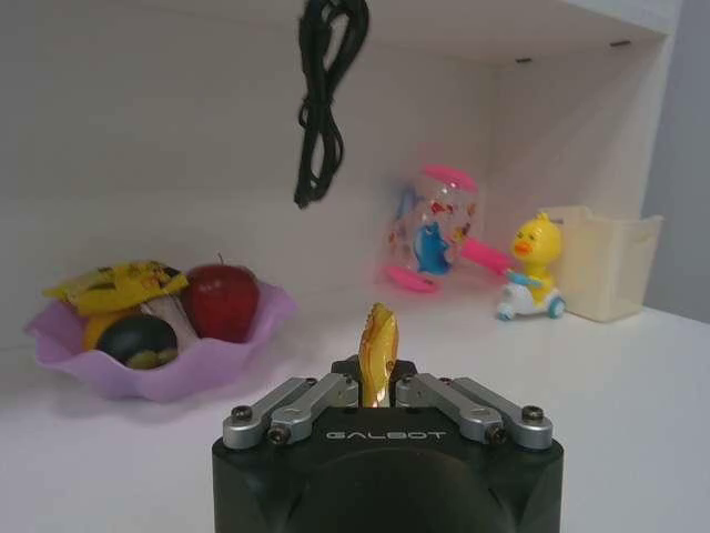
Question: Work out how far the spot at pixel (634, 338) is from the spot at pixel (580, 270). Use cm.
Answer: 9.3

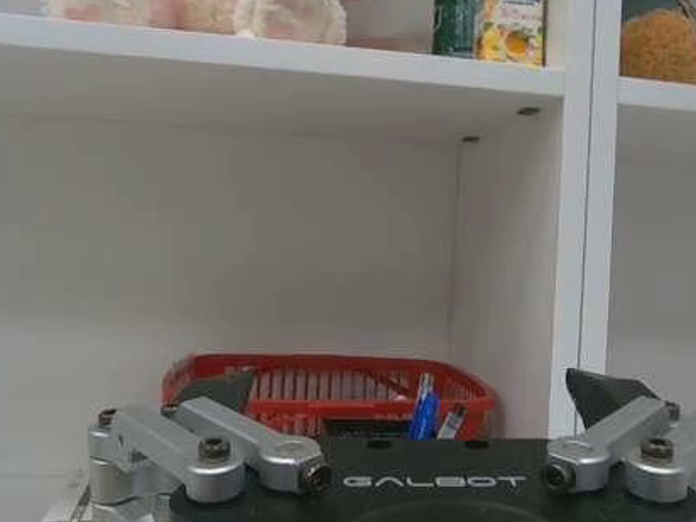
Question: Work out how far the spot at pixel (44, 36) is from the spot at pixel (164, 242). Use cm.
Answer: 26.8

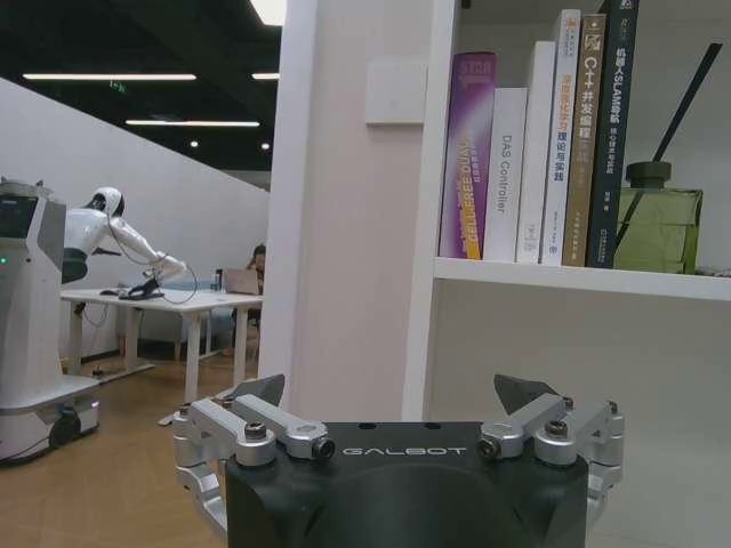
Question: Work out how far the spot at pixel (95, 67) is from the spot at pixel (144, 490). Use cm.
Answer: 610.9

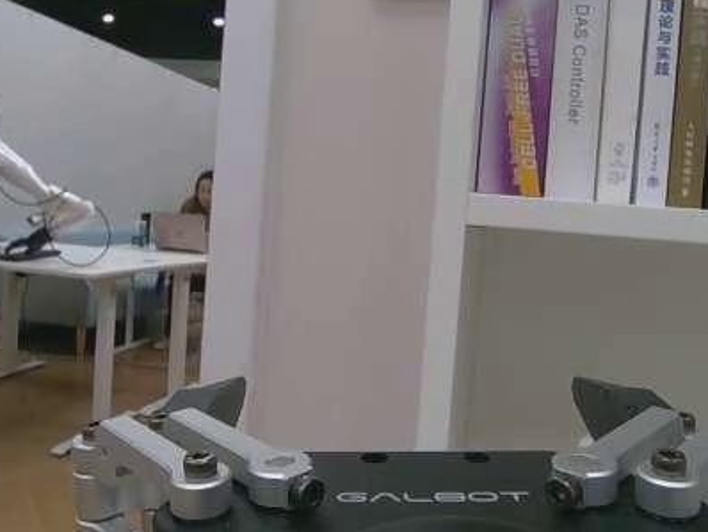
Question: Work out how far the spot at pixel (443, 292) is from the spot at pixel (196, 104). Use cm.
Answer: 602.8

